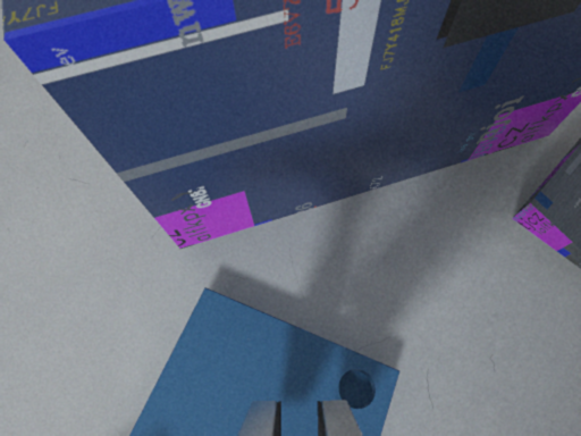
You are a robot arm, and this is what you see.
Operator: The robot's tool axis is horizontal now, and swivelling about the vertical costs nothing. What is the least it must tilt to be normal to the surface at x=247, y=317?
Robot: approximately 90°
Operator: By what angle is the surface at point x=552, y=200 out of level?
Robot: approximately 12°
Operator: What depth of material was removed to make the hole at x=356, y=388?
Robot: approximately 9 millimetres
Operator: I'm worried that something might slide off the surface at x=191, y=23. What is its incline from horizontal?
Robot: approximately 90°
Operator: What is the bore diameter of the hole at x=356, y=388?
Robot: approximately 14 millimetres
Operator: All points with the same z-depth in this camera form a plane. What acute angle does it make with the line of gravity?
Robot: approximately 67°
